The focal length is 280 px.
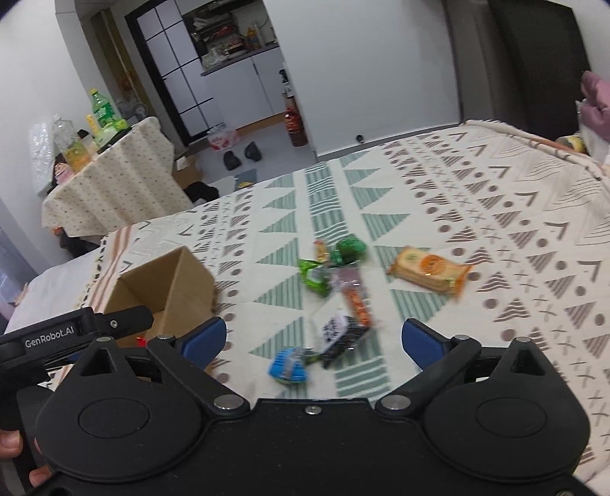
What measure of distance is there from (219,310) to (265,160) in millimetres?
1726

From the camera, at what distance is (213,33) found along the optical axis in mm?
2169

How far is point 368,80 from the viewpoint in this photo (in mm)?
1298

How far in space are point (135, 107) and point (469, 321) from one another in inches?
135.39

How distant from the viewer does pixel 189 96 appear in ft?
8.80

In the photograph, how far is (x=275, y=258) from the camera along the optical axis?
452 millimetres

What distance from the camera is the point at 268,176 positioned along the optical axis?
68.41 inches

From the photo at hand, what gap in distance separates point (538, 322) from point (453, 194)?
259 millimetres

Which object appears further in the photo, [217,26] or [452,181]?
[217,26]

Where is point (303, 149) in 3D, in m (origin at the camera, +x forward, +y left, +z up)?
(1.882, 0.068, 0.703)

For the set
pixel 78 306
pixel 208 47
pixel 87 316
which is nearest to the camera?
pixel 87 316

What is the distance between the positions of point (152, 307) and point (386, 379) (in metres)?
0.39

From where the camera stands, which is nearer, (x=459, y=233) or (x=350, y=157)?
(x=459, y=233)

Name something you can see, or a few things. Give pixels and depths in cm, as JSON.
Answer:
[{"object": "black-and-white packet", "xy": [339, 334], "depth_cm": 27.1}]

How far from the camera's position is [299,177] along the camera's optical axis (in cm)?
63.1

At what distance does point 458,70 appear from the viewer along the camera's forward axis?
3.938 ft

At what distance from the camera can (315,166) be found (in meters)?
0.64

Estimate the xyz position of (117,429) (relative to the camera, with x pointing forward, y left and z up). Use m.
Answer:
(0.038, 0.039, -0.036)
